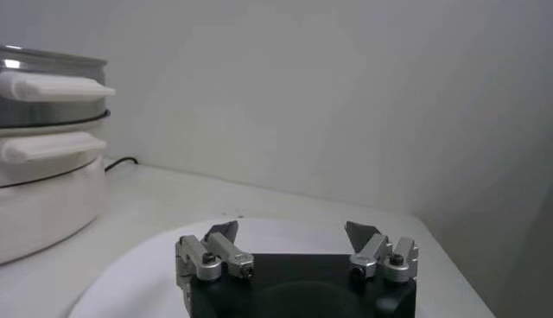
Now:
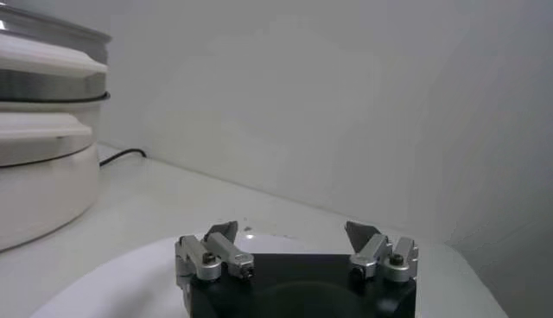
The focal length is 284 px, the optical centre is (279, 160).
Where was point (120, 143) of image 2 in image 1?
[115, 154]
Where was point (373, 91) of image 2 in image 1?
[338, 89]
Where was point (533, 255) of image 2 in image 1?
[479, 216]
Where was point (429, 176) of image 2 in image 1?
[391, 159]
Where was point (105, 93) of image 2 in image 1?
[106, 111]
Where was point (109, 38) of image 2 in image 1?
[106, 62]
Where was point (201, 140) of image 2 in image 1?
[189, 144]
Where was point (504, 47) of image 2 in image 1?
[440, 46]
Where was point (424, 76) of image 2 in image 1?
[379, 74]
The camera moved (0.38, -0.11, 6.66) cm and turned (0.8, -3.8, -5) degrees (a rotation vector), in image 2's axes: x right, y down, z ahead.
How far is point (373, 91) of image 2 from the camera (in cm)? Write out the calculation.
In image 1: (338, 89)
Lens distortion: small
Corrected for the turn = (338, 89) rotated by (-0.8, 3.8, 5) degrees = (364, 98)
Parallax in x = 364 - 373 = -9 px, too small to triangulate
Depth ≈ 46.6 cm
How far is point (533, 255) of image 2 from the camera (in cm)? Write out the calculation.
In image 1: (479, 216)
Lens distortion: small
Corrected for the turn = (479, 216) rotated by (-0.8, 3.8, 5) degrees = (503, 242)
Parallax in x = 503 - 533 = -30 px
Pixels from centre = 503 - 279 = 224 px
Depth = (focal length * move right - pixels from centre * move ahead) / parallax = (284 * 0.38 - 224 * 6.66) / (-30) = (107.92 - 1491.84) / (-30) = -1383.92 / (-30) = 46.1 cm
